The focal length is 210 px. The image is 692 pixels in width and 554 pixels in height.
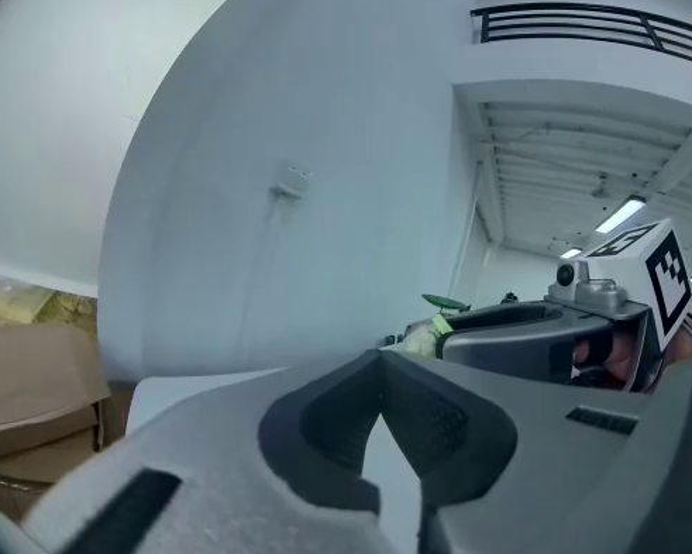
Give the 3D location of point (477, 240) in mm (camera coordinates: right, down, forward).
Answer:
(2357, -618, 3360)

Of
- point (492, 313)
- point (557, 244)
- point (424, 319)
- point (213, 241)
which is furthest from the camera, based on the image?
point (557, 244)

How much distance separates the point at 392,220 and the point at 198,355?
2.910ft

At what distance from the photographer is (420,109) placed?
85.2 cm

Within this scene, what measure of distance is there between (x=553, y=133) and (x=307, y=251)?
7.711 feet

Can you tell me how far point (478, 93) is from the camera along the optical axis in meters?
0.955

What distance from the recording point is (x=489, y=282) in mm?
4876

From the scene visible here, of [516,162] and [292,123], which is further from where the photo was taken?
[516,162]

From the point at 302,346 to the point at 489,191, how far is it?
9.895 feet

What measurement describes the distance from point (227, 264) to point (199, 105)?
0.364 metres

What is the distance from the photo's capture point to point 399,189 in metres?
0.925

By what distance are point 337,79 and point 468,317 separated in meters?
0.754

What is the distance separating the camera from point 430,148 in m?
1.030

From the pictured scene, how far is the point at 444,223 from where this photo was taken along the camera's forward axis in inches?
58.11

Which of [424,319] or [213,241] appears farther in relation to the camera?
[424,319]

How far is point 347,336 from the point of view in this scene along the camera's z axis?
95.8 cm

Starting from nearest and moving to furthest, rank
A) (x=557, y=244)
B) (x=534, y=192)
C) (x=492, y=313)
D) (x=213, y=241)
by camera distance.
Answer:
(x=492, y=313) < (x=213, y=241) < (x=534, y=192) < (x=557, y=244)

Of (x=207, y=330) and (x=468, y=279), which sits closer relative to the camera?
(x=207, y=330)

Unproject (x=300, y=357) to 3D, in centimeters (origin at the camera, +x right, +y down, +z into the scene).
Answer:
(-16.9, 29.8, 78.3)

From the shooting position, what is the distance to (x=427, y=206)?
3.906 feet

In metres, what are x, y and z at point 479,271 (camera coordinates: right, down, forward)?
(3.132, -0.062, 4.433)

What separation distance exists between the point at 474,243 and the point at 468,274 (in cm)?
59.2

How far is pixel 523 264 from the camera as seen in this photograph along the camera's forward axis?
4375mm
